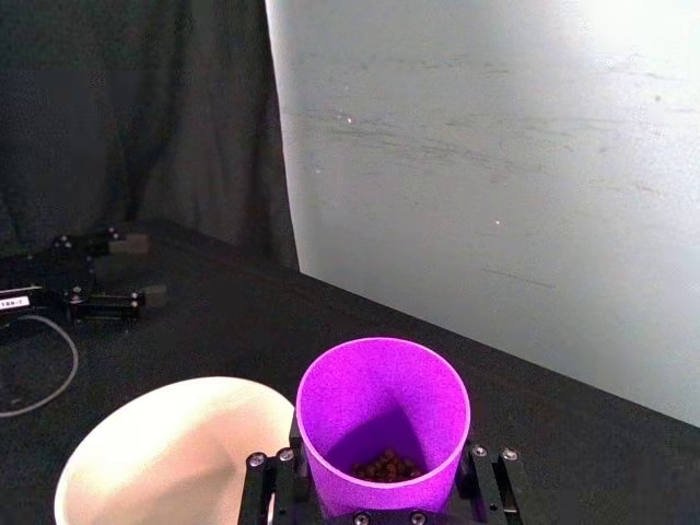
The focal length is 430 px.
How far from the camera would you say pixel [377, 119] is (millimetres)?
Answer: The estimated depth of pixel [377, 119] from the camera is 808 mm.
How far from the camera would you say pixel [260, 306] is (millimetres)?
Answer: The estimated depth of pixel [260, 306] from the camera is 547 mm.
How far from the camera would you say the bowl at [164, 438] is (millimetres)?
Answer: The estimated depth of the bowl at [164, 438] from the camera is 295 mm.
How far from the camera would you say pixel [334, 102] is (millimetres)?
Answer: The estimated depth of pixel [334, 102] from the camera is 857 mm.
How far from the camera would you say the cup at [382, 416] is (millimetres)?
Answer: The estimated depth of the cup at [382, 416] from the camera is 168 mm.
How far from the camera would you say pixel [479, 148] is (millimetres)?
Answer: The estimated depth of pixel [479, 148] from the camera is 704 mm.
